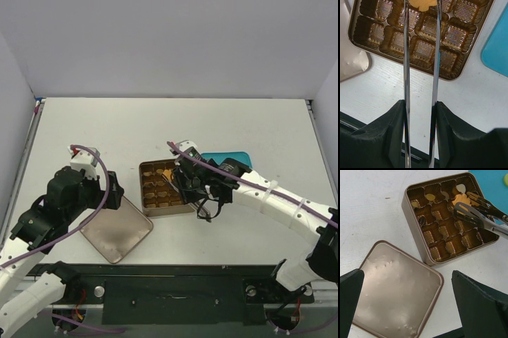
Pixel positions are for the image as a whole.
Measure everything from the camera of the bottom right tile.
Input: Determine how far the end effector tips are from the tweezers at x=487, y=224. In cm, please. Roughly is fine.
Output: 19 cm
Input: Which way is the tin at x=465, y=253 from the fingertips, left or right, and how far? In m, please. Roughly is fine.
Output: 0.12 m to the right
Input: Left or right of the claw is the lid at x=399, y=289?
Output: Left
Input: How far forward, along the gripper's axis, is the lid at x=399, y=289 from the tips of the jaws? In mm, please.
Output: 76 mm
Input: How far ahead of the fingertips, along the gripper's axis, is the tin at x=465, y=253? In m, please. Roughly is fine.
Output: 0.13 m
